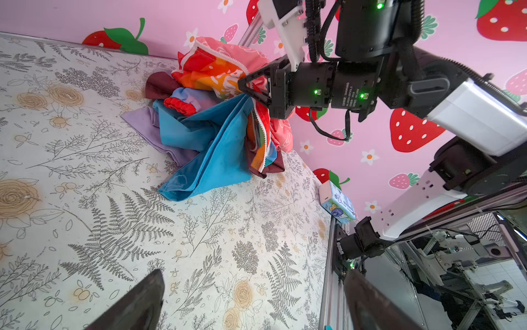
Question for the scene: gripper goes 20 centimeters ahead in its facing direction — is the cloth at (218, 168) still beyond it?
Yep.
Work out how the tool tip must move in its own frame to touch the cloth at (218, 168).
6.9 centimeters left, 6.4 centimeters down, 25.2 centimeters forward.
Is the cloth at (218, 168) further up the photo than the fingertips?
Yep.
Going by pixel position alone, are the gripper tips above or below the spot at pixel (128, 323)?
Above.
